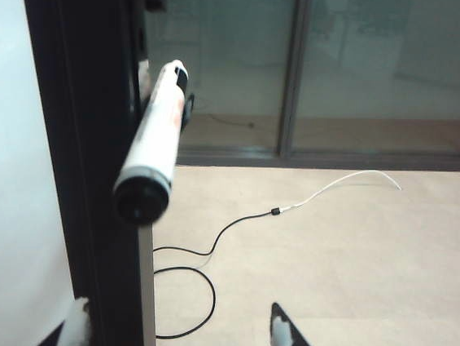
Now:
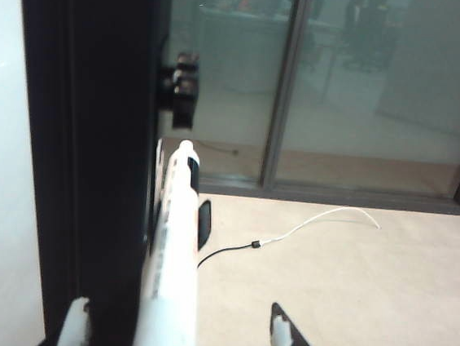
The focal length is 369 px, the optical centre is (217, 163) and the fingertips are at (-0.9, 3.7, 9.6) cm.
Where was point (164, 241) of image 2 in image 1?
[149, 113]
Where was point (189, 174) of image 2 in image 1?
[175, 77]
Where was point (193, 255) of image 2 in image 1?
[174, 124]
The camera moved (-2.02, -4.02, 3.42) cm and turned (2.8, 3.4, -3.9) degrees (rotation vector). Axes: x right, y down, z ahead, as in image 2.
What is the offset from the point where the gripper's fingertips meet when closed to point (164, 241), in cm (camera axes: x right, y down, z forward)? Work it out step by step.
Same point in image 1: (149, 113)
Lens distortion: small
Without the rotation = (149, 113) rotated by (-2.8, -3.4, 3.9) degrees = (130, 125)
Parallax in y = 125 − 241 = -116 px
Pixels from centre = 125 − 163 = -38 px
Depth = (focal length × move down − pixels from centre × move ahead) ÷ parallax = (369 × (-4.02) − (-38) × 3.42) ÷ (-116) = (-1483.38 − (-129.96)) ÷ (-116) = -1353.42 ÷ (-116) = 11.7 cm
Right of the camera = (x − centre x) × depth ÷ focal length = (164 − 217) × 11.7 ÷ 369 = -1.7 cm
Down from the camera = (y − centre y) × depth ÷ focal length = (241 − 163) × 11.7 ÷ 369 = 2.5 cm
From the fingertips = (right, down, depth) − fingertips = (-1.7, 2.5, 11.7) − (-0.9, 3.7, 9.6) = (-0.8, -1.2, 2.1) cm
Between the fingers? no
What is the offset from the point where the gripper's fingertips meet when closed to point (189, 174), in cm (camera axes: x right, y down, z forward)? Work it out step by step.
Same point in image 1: (175, 77)
Lens distortion: small
Without the rotation = (175, 77) rotated by (-2.8, -3.4, 3.9) degrees = (159, 92)
Parallax in y = 92 − 174 = -82 px
Pixels from centre = 92 − 163 = -71 px
Depth = (focal length × move down − pixels from centre × move ahead) ÷ parallax = (369 × (-4.02) − (-71) × 3.42) ÷ (-82) = (-1483.38 − (-242.82)) ÷ (-82) = -1240.56 ÷ (-82) = 15.1 cm
Right of the camera = (x − centre x) × depth ÷ focal length = (189 − 217) × 15.1 ÷ 369 = -1.1 cm
Down from the camera = (y − centre y) × depth ÷ focal length = (174 − 163) × 15.1 ÷ 369 = 0.5 cm
From the fingertips = (right, down, depth) − fingertips = (-1.1, 0.5, 15.1) − (-0.9, 3.7, 9.6) = (-0.2, -3.2, 5.5) cm
Between the fingers? no
